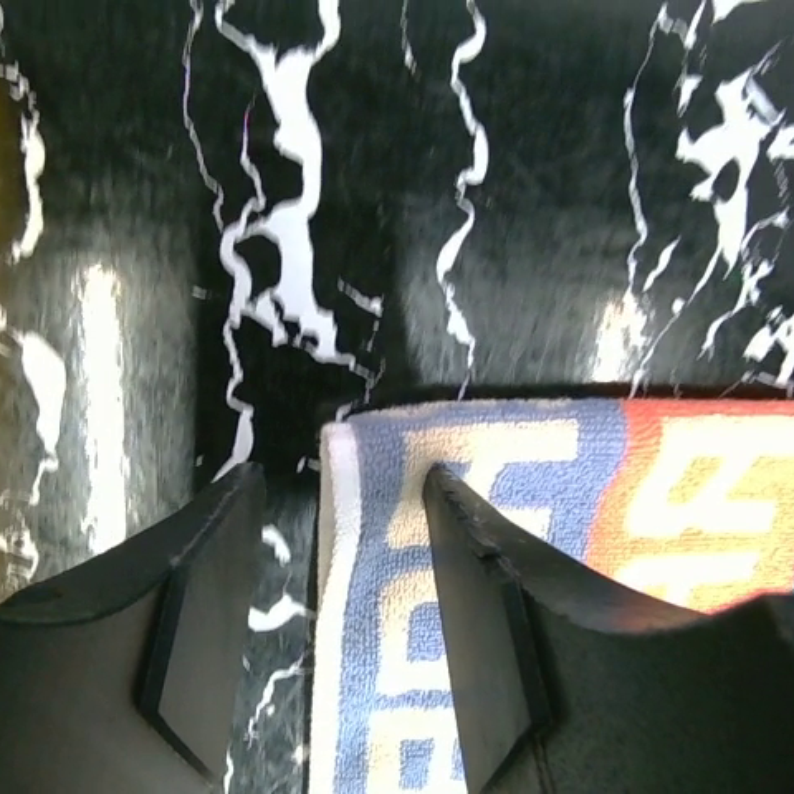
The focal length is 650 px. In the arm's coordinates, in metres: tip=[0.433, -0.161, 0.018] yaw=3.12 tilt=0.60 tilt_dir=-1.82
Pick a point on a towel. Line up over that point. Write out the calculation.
Towel: at (710, 505)
Where the gripper would land: (343, 486)
Error right in the picture ≈ 0.093 m
Error up in the picture ≈ -0.009 m
Picture right, in the arm's axes = (cos(yaw), sin(yaw)) = (cos(3.12), sin(3.12)) = (-1.000, 0.022)
Picture up, in the arm's axes = (-sin(yaw), cos(yaw)) = (-0.022, -1.000)
Move = error right × picture right + error up × picture up = 0.093 × (-1.000, 0.022) + (-0.009) × (-0.022, -1.000) = (-0.093, 0.011) m
New position = tip + move = (0.433, -0.161) + (-0.093, 0.011) = (0.340, -0.150) m
Distance to move = √((-0.093)² + 0.011²) = 0.094 m
Lined up already (within 0.02 m)? 0.094 ≥ 0.02, so no
